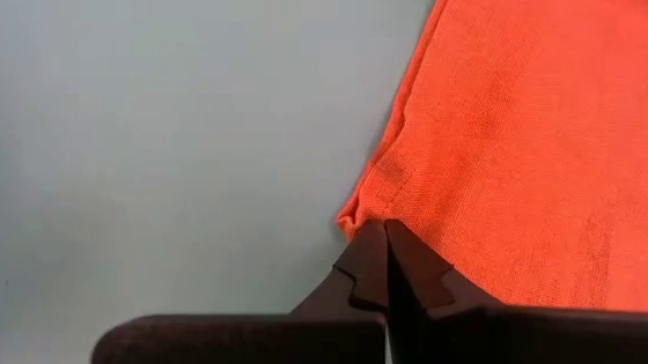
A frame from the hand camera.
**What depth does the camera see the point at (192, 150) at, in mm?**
122 millimeters

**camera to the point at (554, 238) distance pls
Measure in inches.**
5.1 inches

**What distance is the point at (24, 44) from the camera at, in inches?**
4.9 inches

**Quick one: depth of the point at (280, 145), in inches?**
4.8 inches

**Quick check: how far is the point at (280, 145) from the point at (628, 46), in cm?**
13.9 centimeters

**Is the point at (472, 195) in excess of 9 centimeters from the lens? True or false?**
true

